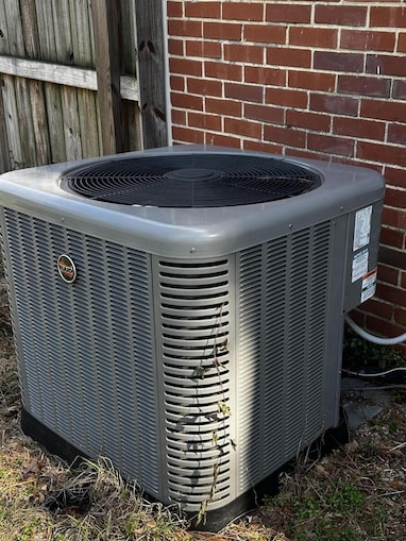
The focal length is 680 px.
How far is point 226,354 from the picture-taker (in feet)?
6.09

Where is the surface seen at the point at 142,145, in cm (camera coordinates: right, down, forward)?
(-33, -69, 377)

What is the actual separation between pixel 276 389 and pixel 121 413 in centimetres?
48

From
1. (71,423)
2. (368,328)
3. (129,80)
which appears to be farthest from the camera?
(129,80)

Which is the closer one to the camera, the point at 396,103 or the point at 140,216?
the point at 140,216

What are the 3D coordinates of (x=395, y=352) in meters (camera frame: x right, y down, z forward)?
(0.83, 0.35, 2.86)

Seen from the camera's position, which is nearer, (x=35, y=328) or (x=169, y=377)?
(x=169, y=377)

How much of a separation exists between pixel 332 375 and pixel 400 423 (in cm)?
46

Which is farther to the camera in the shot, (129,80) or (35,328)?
(129,80)

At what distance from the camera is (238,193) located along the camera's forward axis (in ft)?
6.81

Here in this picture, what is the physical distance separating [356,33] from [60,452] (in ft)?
6.43

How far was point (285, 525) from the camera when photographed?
2.11 m

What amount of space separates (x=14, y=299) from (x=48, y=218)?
0.48m

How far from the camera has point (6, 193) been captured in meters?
2.21

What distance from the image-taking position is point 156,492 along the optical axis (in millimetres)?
2062

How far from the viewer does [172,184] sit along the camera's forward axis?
86.9 inches

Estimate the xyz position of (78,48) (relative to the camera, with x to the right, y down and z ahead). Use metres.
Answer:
(-0.75, -1.33, 4.11)

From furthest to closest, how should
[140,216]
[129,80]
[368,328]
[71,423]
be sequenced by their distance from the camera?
[129,80]
[368,328]
[71,423]
[140,216]

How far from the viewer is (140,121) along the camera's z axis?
3.70 m

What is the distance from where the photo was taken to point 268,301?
193 centimetres

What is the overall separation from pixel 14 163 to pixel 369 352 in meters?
3.27

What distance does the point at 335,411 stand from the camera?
240 cm

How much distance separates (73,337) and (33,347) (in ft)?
1.03
